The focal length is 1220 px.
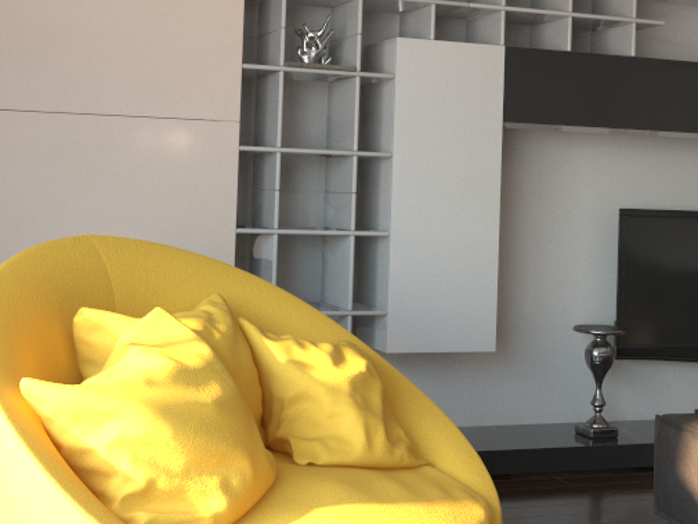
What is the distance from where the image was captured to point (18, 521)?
2.42 meters

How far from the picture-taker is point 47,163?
4456 mm

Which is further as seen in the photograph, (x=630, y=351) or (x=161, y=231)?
(x=630, y=351)

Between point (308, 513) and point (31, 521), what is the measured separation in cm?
63

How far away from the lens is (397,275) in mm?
4953

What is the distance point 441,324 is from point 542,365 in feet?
2.70

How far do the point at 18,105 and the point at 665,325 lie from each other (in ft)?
10.1

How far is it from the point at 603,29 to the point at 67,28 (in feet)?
8.02

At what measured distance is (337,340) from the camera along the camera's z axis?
11.8ft

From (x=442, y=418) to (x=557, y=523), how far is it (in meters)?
1.06

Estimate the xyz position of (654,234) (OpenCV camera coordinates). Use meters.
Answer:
(1.42, -0.13, 5.64)

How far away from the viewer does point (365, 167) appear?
17.1ft

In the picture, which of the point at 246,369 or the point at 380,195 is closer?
the point at 246,369

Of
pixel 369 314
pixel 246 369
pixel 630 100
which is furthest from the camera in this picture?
pixel 630 100

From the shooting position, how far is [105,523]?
7.63 feet

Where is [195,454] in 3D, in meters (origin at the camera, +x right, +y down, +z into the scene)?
(-0.32, 0.40, 2.59)

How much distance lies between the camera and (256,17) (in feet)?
16.6

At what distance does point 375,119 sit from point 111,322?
2.37m

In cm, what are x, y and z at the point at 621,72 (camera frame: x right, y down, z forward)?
(119, -83, 524)

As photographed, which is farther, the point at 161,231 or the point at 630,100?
the point at 630,100

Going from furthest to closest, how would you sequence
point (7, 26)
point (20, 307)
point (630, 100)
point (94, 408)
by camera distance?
point (630, 100), point (7, 26), point (20, 307), point (94, 408)

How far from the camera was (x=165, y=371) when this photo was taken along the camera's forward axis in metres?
2.70

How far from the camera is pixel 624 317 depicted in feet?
18.4
